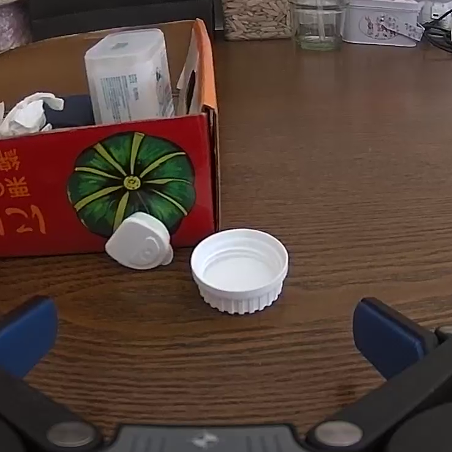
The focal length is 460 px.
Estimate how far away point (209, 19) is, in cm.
56.8
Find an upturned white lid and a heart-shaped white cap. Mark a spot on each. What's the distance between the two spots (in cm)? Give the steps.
Upturned white lid: pixel (240, 271), depth ≈ 19.0 cm
Heart-shaped white cap: pixel (139, 245), depth ≈ 20.5 cm
Offset in the image plane ≈ 4.6 cm
Depth offset = 20.5 - 19.0 = 1.5 cm
Straight-line distance = sqrt(offset in the image plane^2 + depth offset^2) = sqrt(4.6^2 + 1.5^2) = 4.8 cm
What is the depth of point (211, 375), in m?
0.160
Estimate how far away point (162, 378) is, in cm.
16.0
